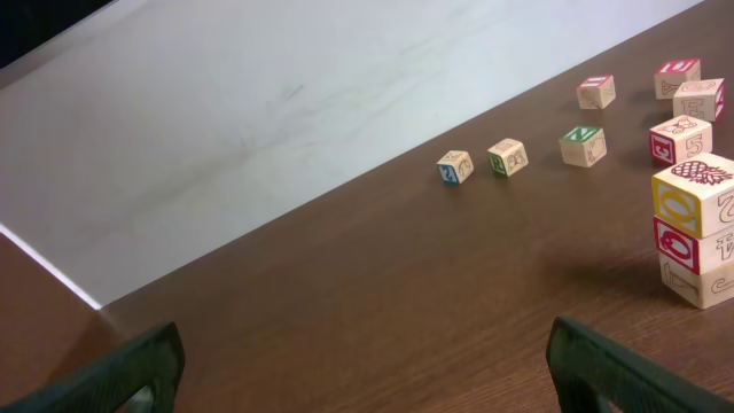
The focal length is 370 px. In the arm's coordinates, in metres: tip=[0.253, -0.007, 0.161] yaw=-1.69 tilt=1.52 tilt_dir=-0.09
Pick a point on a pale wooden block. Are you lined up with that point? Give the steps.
Pale wooden block: pixel (681, 138)
Going straight down, the gripper lands: below the picture
Offset right in the picture ≈ 0.227 m
Offset up in the picture ≈ 0.237 m
Picture right, in the arm's axes = (cos(yaw), sin(yaw)) = (cos(-1.69), sin(-1.69)) = (-0.119, -0.993)
Picture up, in the arm's axes = (-sin(yaw), cos(yaw)) = (0.993, -0.119)
Move = offset right × picture right + offset up × picture up = 0.227 × (-0.119, -0.993) + 0.237 × (0.993, -0.119) = (0.208, -0.254) m
Goal = tip + move = (0.253, -0.007) + (0.208, -0.254) = (0.461, -0.261) m
Distance to move = √(0.208² + (-0.254)²) = 0.328 m
Lined up (within 0.02 m)? 0.328 ≥ 0.02, so no
